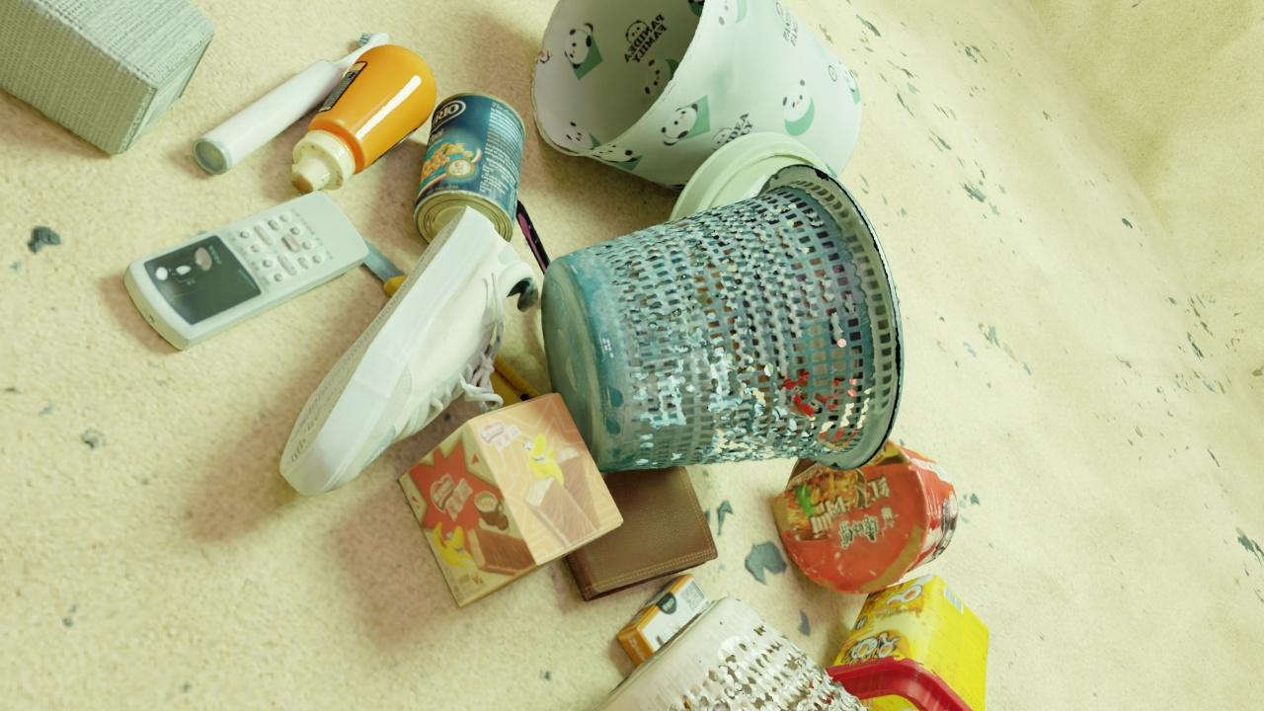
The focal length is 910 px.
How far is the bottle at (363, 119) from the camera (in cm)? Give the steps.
Edges: (294, 186), (423, 59)
Physical span across the view ≈ 13.3 cm
Span in the image = sqrt((423 - 294)^2 + (186 - 59)^2) = 181 px
Depth = focal length * physical span / span in the image = 910 * 13.3 / 181 = 66.9 cm
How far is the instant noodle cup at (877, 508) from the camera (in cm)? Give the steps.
Edges: (773, 514), (958, 514)
Physical span across the view ≈ 16.0 cm
Span in the image = 958 - 773 = 185 px
Depth = focal length * physical span / span in the image = 910 * 16.0 / 185 = 78.7 cm
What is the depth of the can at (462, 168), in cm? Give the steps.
Edges: (446, 98), (430, 241)
Physical span across the view ≈ 11.1 cm
Span in the image = sqrt((446 - 430)^2 + (241 - 98)^2) = 144 px
Depth = focal length * physical span / span in the image = 910 * 11.1 / 144 = 70.1 cm
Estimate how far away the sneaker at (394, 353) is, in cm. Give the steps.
Edges: (508, 241), (306, 496)
Physical span across the view ≈ 20.9 cm
Span in the image = sqrt((508 - 306)^2 + (496 - 241)^2) = 325 px
Depth = focal length * physical span / span in the image = 910 * 20.9 / 325 = 58.5 cm
